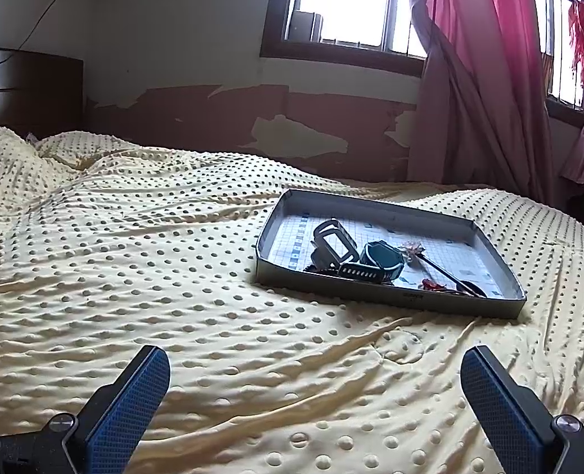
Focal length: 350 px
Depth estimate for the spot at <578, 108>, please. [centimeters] The depth is 110.1 cm.
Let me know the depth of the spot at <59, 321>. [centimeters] Estimated at 23.5 cm.
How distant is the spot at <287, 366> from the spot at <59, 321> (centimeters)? Straight line: 19.5 cm.
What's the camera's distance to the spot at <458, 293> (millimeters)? The spot at <458, 293> sits about 361 mm away.
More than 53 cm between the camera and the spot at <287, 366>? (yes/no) no
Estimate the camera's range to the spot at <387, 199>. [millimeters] It's 1002 mm away.
